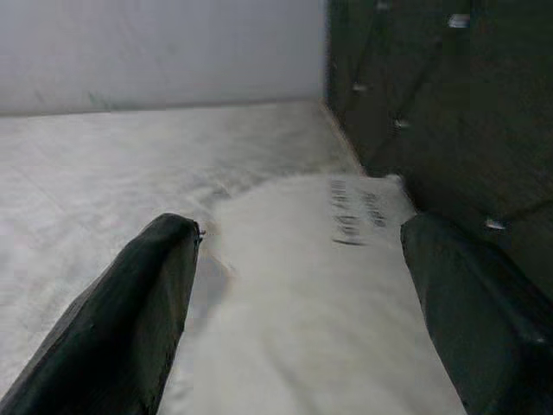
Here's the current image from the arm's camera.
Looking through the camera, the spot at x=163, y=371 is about 8 centimeters away.
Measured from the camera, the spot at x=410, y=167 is 56 centimeters away.
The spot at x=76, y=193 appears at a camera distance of 80 centimeters.
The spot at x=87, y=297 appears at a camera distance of 6 centimeters.
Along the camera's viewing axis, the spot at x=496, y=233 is 37 centimeters out.
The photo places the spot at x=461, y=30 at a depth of 40 centimeters.
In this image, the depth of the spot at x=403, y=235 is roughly 11 centimeters.
